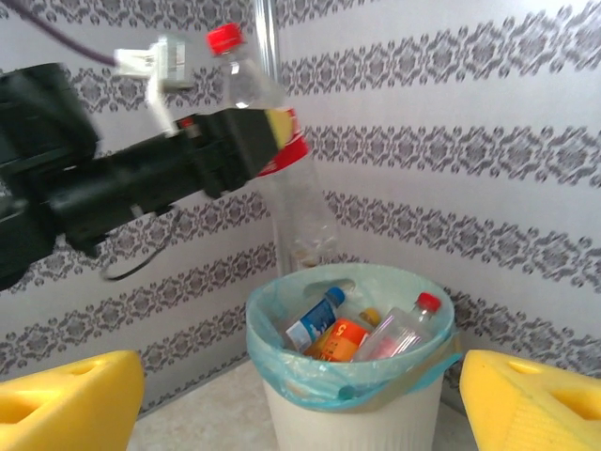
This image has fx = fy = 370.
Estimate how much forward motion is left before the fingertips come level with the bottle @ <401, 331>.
Around 26.3 cm

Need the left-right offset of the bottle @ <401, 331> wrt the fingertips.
11.7 cm to the right

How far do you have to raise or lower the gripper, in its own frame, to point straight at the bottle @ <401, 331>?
21.8 cm down

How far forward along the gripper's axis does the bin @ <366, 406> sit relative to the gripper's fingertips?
Around 19.7 cm

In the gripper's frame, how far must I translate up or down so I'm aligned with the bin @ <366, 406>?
26.2 cm down

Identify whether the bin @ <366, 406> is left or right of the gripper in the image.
Right

